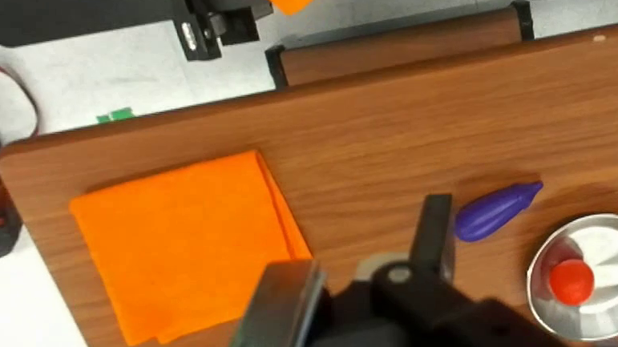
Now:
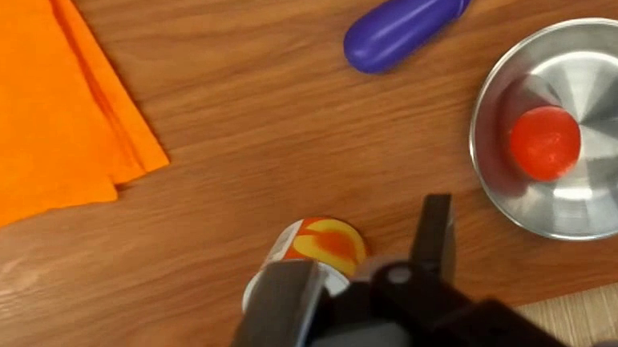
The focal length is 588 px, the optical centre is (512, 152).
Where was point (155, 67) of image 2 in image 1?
[326, 231]
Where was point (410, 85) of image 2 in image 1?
[486, 243]
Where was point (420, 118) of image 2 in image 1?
[490, 262]
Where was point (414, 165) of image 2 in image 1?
[482, 290]
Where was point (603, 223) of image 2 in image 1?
[605, 330]
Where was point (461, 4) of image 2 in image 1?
[527, 202]
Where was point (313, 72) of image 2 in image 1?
hidden
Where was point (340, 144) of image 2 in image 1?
hidden
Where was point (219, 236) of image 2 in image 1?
hidden
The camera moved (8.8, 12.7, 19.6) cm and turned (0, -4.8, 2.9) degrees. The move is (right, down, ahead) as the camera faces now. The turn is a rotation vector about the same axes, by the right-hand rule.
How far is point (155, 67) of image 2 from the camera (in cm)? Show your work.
Same point in image 1: (326, 231)
Lens distortion: small
Without the rotation = (326, 231) rotated by (0, 4.8, -2.9) degrees = (383, 237)
Disparity in x = 383 - 155 = 228 px
Pixels from centre = 383 - 512 = -129 px
Depth = (focal length * move right - pixels from centre * move ahead) / disparity = (588 * 8.8 - (-129) * 19.6) / 228 = (5174.4 - (-2528.4)) / 228 = 7702.8 / 228 = 33.8 cm
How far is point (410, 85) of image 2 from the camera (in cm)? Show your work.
Same point in image 1: (486, 243)
Lens distortion: small
Without the rotation = (486, 243) rotated by (0, 4.8, -2.9) degrees = (540, 243)
Disparity in y = 243 - 85 = 158 px
Pixels from centre = 243 - 152 = 91 px
Depth = (focal length * move down - pixels from centre * move ahead) / disparity = (588 * 12.7 - 91 * 19.6) / 158 = (7467.6 - 1783.6) / 158 = 5684 / 158 = 36.0 cm
